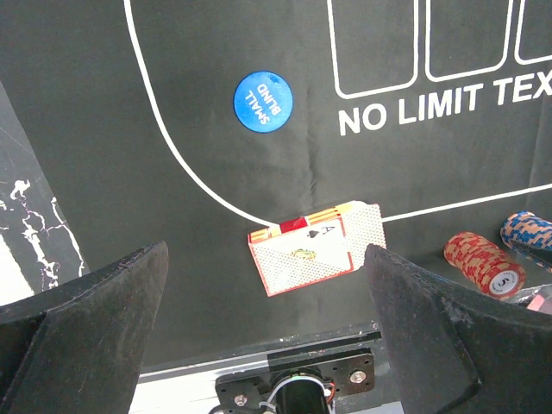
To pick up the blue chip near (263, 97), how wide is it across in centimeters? 4.9 cm.
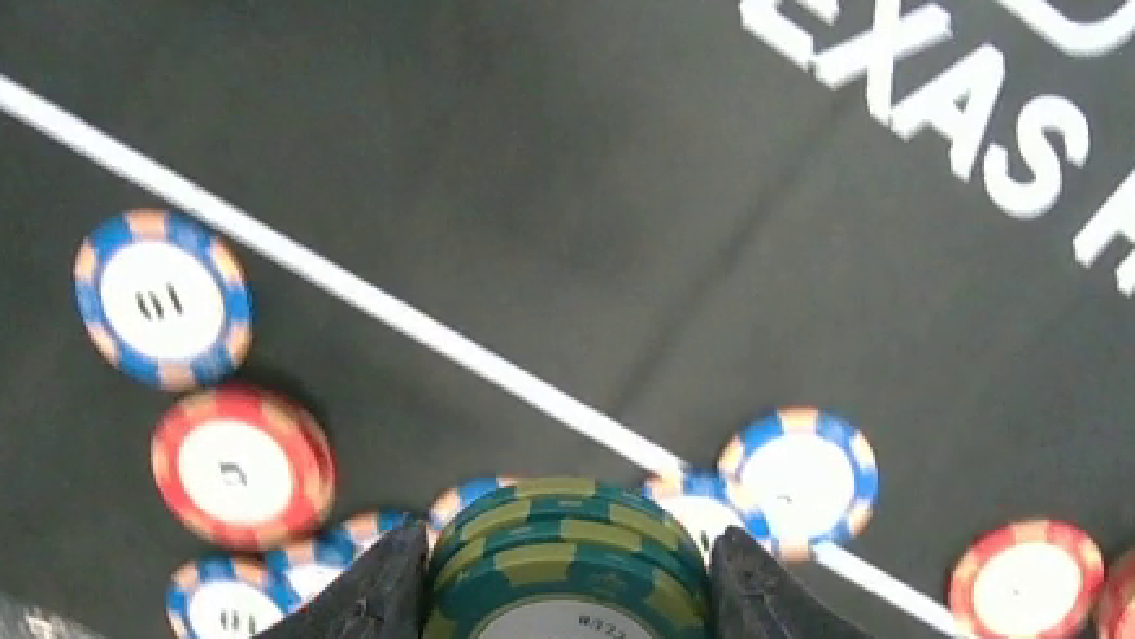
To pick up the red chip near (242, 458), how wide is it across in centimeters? 4.2 cm.
